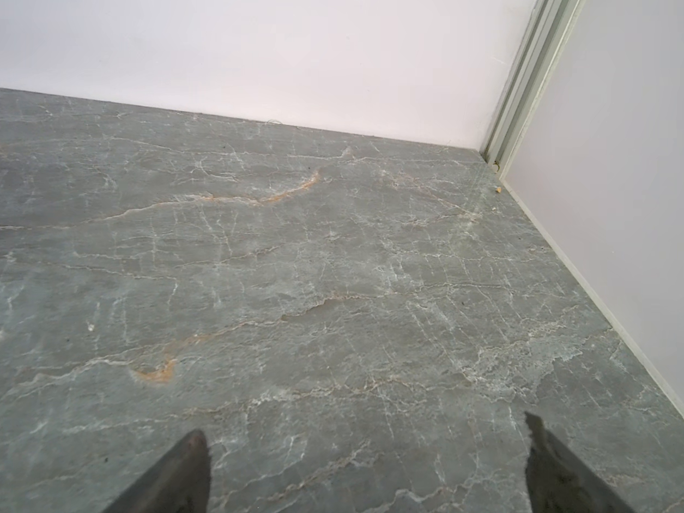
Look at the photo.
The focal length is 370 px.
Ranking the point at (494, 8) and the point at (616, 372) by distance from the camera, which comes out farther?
The point at (494, 8) sits farther back.

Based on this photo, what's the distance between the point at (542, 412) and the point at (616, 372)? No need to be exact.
Close to 8 cm.

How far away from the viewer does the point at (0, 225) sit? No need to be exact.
The point at (0, 225) sits about 25 cm away.

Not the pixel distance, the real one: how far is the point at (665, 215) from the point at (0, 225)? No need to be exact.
The distance is about 50 cm.

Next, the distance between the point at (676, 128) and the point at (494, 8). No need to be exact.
Roughly 22 cm in a straight line.

